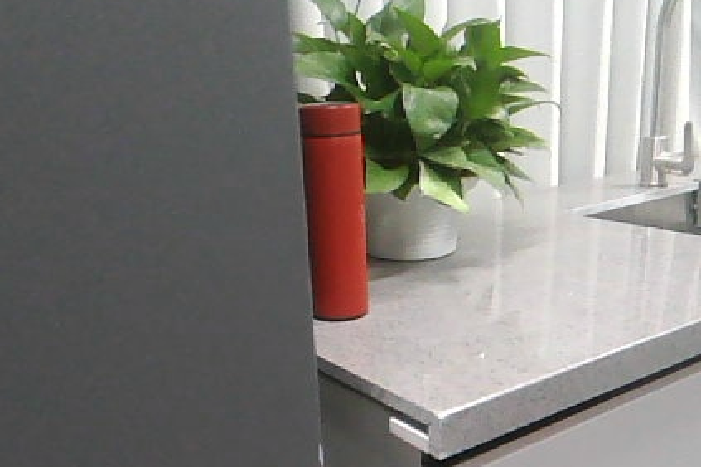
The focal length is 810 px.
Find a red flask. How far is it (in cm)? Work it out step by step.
Location: (333, 211)
Edge pixels: (329, 103), (345, 319)
Apparent span = sqrt((345 - 329)**2 + (319 - 103)**2) = 217 px
True span ~ 24.2 cm
Distance = focal length * true span / apparent span = 810 * 24.2 / 217 = 90.3 cm
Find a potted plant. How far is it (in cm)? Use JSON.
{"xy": [416, 98], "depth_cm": 99.5}
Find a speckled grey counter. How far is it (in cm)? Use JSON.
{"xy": [574, 312], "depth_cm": 91.6}
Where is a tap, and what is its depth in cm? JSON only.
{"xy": [648, 156], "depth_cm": 159.9}
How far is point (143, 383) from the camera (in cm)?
41.4
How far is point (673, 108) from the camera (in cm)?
166.0
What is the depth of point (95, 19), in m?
0.351
